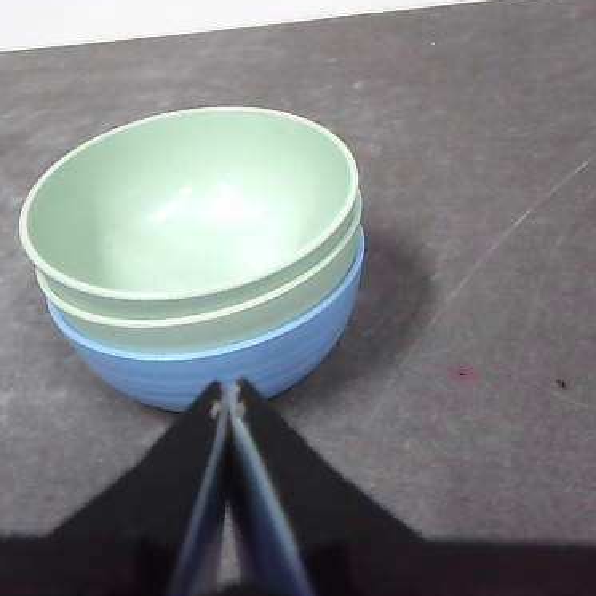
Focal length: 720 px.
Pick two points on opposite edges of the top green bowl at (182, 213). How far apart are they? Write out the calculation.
Real size ~ 12.8 cm
Edge pixels: (24, 247), (356, 175)
Apparent size = sqrt((356 - 24)**2 + (247 - 175)**2) = 340 px
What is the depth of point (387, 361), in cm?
31.2
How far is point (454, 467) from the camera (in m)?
0.261
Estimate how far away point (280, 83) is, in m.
0.606
